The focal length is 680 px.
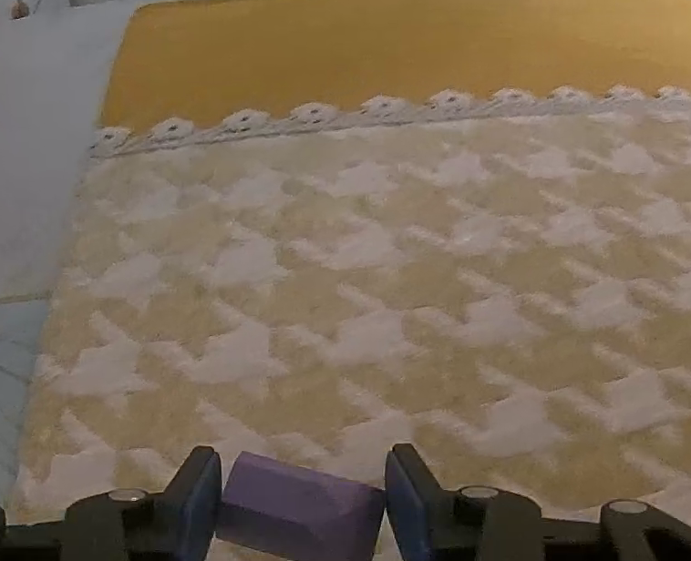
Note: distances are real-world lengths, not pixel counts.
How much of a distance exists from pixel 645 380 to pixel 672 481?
0.129ft

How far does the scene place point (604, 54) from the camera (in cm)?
38.8

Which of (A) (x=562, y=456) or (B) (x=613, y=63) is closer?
(A) (x=562, y=456)

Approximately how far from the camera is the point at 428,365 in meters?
0.221

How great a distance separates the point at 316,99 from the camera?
34.0cm

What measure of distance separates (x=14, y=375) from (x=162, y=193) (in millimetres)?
105

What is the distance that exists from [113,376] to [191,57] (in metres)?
0.231

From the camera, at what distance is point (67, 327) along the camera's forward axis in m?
0.232

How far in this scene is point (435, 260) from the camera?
0.839ft

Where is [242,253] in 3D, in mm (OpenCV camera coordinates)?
(-39, -10, 259)

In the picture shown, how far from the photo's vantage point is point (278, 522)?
4.94 inches

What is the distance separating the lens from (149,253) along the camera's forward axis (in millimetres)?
260

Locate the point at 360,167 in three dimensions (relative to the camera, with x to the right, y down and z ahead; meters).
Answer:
(0.007, -0.050, 0.299)

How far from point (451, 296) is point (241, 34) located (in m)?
0.245

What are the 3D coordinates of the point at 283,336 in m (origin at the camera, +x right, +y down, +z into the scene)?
(-0.021, 0.019, 0.229)

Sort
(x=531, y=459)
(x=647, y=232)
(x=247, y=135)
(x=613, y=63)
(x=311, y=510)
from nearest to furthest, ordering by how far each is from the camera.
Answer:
1. (x=311, y=510)
2. (x=531, y=459)
3. (x=647, y=232)
4. (x=247, y=135)
5. (x=613, y=63)

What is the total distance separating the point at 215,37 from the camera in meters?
0.398

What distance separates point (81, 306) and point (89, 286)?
0.034 feet

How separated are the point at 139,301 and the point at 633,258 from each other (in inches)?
7.58

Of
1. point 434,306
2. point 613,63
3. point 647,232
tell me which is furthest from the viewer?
point 613,63

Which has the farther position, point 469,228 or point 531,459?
point 469,228

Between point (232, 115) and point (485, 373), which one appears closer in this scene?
point (485, 373)

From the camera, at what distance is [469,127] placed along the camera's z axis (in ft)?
1.055
